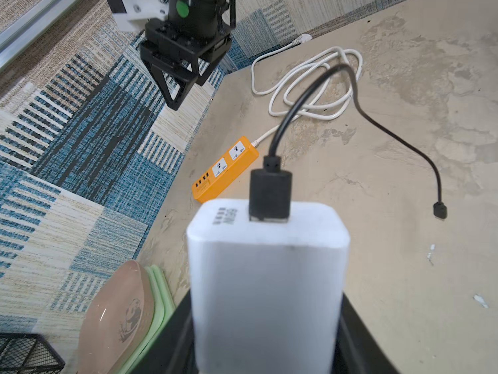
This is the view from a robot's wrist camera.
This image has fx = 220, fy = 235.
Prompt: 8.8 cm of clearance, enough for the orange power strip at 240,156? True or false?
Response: true

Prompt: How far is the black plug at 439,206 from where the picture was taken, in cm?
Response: Its depth is about 25.2 cm.

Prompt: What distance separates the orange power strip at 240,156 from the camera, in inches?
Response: Somewhere near 17.8 in.

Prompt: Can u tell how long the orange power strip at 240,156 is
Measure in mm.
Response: Somewhere around 156 mm.

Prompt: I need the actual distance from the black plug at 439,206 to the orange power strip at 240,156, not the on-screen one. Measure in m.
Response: 0.325 m or so.

